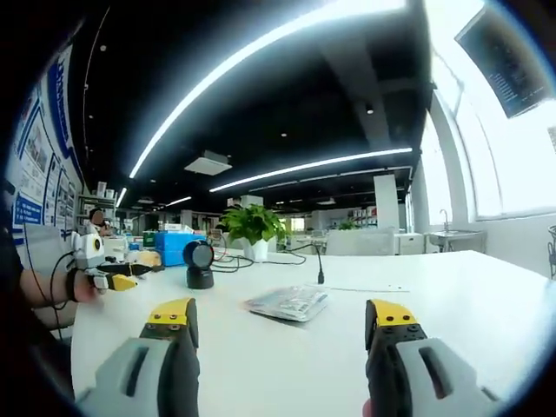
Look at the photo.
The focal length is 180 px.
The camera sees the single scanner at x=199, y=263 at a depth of 0.45 metres.
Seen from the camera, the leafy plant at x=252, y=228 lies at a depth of 0.94 metres.
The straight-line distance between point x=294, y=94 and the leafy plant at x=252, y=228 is 2.20 metres.
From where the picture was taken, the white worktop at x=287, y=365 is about 0.16 metres away.
